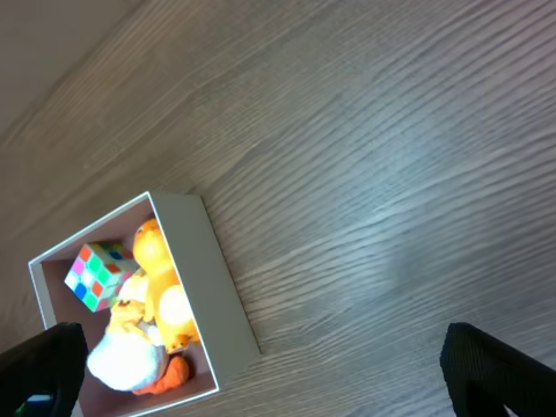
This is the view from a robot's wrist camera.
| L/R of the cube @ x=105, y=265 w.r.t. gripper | Left. |
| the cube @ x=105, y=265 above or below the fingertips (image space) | Above. |
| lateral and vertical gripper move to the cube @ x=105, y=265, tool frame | 17 cm left, then 17 cm down. |
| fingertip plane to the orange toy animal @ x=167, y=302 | 22 cm. |
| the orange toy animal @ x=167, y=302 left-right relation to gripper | Left. |
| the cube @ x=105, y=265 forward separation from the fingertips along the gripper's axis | 29 cm. |
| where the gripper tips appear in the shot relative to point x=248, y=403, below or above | Above. |
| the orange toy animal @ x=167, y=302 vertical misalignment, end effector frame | 17 cm down. |
